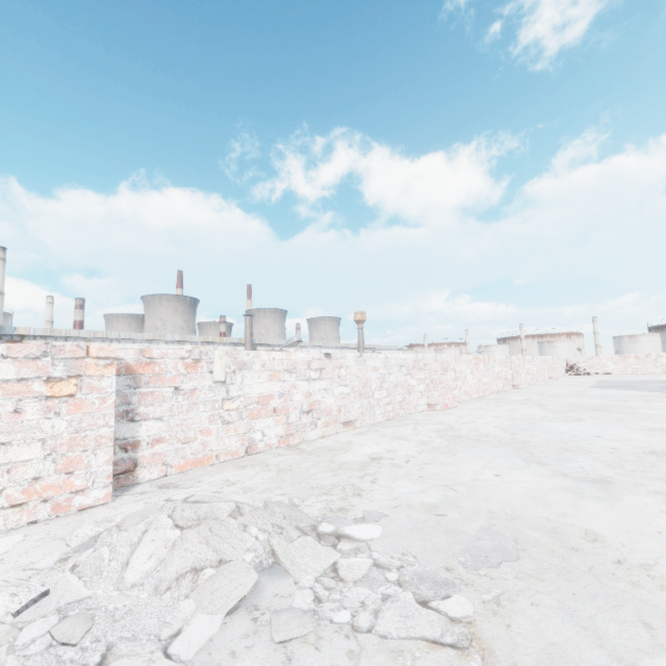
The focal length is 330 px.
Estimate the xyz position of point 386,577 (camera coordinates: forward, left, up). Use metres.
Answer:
(1.00, -0.16, -0.73)

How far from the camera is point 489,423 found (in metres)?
3.57

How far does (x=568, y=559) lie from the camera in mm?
1070

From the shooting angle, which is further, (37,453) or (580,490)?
(580,490)

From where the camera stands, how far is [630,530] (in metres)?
1.24

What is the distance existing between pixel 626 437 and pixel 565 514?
1.92 metres

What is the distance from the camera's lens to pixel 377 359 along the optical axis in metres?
3.92

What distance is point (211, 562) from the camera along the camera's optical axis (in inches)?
39.0

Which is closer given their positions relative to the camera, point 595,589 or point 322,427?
point 595,589

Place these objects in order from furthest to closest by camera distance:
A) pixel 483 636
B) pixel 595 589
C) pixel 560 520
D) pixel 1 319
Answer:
pixel 1 319 > pixel 560 520 > pixel 595 589 > pixel 483 636

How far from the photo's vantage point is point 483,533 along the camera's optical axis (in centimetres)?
125

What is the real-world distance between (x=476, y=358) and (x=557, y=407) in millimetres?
1906

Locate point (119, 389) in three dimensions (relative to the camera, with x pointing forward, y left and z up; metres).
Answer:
(1.94, 1.25, -0.33)

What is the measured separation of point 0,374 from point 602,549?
2.43 metres

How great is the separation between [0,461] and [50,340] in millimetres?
20032

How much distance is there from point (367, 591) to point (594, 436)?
2.76 metres

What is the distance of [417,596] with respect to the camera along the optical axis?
0.92 m

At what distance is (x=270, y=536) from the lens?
111 centimetres

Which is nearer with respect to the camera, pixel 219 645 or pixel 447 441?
pixel 219 645

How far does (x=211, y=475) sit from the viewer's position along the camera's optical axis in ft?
6.88

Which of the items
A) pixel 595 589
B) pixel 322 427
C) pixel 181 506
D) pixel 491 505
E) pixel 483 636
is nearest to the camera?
pixel 483 636

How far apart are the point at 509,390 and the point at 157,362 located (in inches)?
298

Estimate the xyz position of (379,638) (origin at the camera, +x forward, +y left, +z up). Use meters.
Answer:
(0.79, -0.11, -0.72)
